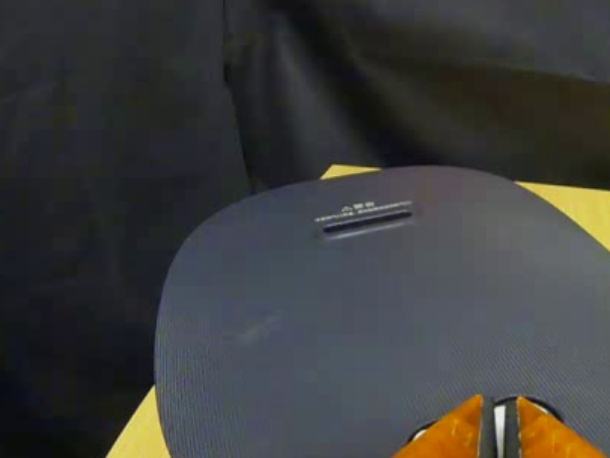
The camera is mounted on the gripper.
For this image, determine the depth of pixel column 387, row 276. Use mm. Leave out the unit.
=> 204
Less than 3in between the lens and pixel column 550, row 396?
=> no
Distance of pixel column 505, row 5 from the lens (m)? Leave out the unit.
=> 0.515
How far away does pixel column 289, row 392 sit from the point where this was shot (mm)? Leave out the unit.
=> 163
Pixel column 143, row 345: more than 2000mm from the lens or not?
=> no
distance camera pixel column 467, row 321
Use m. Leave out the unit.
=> 0.171
